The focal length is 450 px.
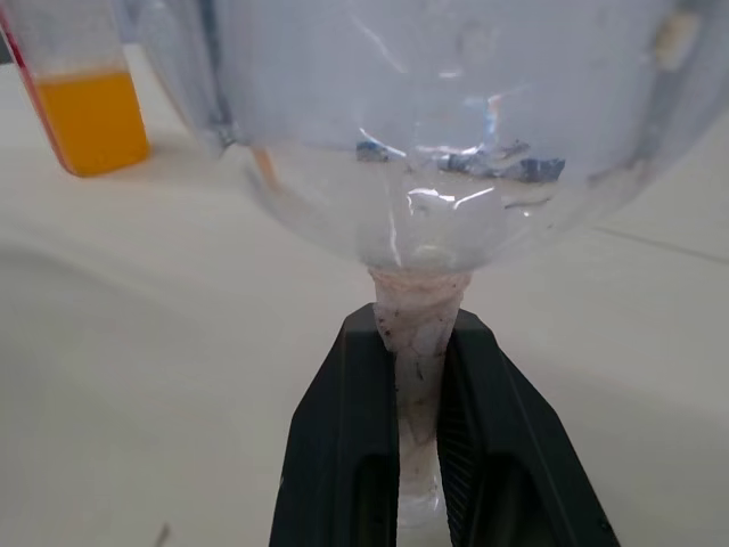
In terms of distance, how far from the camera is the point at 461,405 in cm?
6.6

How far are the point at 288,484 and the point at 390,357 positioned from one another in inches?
0.96

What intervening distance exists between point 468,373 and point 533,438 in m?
0.013

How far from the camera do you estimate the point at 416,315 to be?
72 mm

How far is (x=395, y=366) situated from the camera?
7.5 cm

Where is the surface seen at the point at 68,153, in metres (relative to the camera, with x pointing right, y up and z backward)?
(-0.179, 0.077, -0.280)

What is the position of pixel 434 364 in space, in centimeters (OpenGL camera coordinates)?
(1.3, -1.5, -7.6)

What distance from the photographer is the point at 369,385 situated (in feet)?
0.217

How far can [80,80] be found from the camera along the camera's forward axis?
267mm

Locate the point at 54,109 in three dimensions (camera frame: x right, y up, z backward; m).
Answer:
(-0.179, 0.100, -0.266)

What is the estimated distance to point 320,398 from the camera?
66 millimetres

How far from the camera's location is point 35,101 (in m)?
0.266

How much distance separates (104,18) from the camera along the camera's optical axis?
26.2 centimetres

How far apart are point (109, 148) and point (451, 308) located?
294mm

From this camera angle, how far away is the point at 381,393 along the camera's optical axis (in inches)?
2.57
